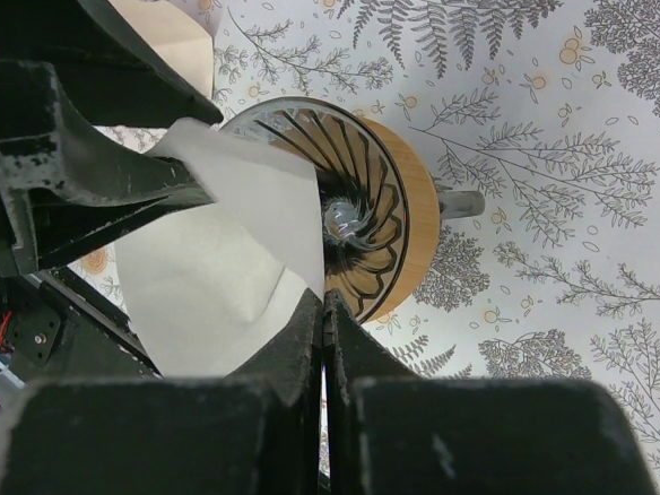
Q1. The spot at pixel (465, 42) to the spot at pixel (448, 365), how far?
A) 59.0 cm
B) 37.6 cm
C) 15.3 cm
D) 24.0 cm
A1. D

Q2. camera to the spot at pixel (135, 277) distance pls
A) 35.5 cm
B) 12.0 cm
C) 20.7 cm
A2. C

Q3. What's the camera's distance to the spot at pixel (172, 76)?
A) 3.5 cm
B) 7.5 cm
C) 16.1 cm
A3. C

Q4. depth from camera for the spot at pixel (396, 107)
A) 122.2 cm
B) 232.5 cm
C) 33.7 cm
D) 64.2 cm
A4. C

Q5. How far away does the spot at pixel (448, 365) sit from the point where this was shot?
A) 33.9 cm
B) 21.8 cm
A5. A

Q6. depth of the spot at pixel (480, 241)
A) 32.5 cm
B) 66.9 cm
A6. A

